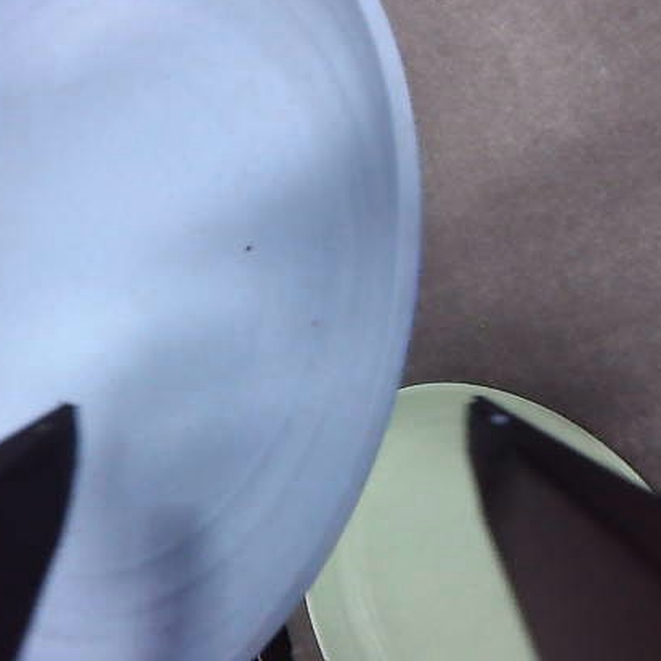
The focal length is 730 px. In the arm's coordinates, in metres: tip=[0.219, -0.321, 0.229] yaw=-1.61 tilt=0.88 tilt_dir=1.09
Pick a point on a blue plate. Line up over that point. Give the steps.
Blue plate: pixel (98, 259)
Where the gripper would land: (285, 421)
Error right in the picture ≈ -0.054 m
Error up in the picture ≈ 0.031 m
Picture right, in the arm's axes = (cos(yaw), sin(yaw)) = (cos(-1.61), sin(-1.61)) = (-0.039, -0.999)
Picture up, in the arm's axes = (-sin(yaw), cos(yaw)) = (0.999, -0.039)
Move = error right × picture right + error up × picture up = -0.054 × (-0.039, -0.999) + 0.031 × (0.999, -0.039) = (0.033, 0.053) m
Goal = tip + move = (0.219, -0.321) + (0.033, 0.053) = (0.252, -0.268) m
Distance to move = √(0.033² + 0.053²) = 0.062 m
Lined up before the move (within 0.02 m)? 0.062 ≥ 0.02, so no
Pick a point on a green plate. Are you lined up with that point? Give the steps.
Green plate: pixel (421, 533)
Where the gripper would land: (285, 421)
Error right in the picture ≈ -0.120 m (as if seen from straight overhead; perspective puts the point's pixel right of the landing spot)
Error up in the picture ≈ -0.106 m
Picture right, in the arm's axes = (cos(yaw), sin(yaw)) = (cos(-1.61), sin(-1.61)) = (-0.039, -0.999)
Picture up, in the arm's axes = (-sin(yaw), cos(yaw)) = (0.999, -0.039)
Move = error right × picture right + error up × picture up = -0.120 × (-0.039, -0.999) + (-0.106) × (0.999, -0.039) = (-0.101, 0.124) m
Goal = tip + move = (0.219, -0.321) + (-0.101, 0.124) = (0.118, -0.197) m
Distance to move = √((-0.101)² + 0.124²) = 0.160 m
Lined up (within 0.02 m)? 0.160 ≥ 0.02, so no
